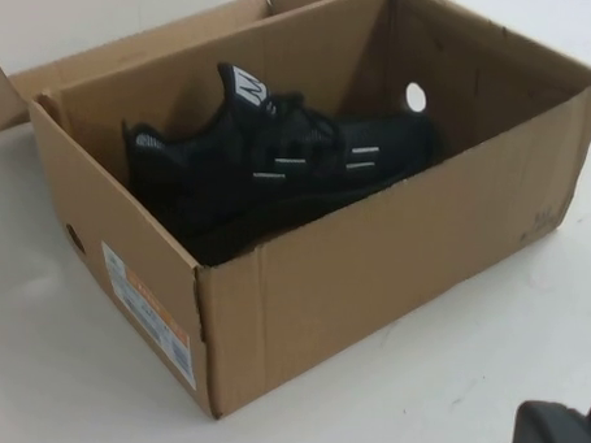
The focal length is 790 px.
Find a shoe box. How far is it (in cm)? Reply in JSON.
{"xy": [235, 328], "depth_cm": 42.9}
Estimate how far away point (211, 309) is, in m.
0.409
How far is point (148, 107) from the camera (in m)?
0.571
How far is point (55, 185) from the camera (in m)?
0.549
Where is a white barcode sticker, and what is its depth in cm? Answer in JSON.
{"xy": [157, 322], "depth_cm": 47.8}
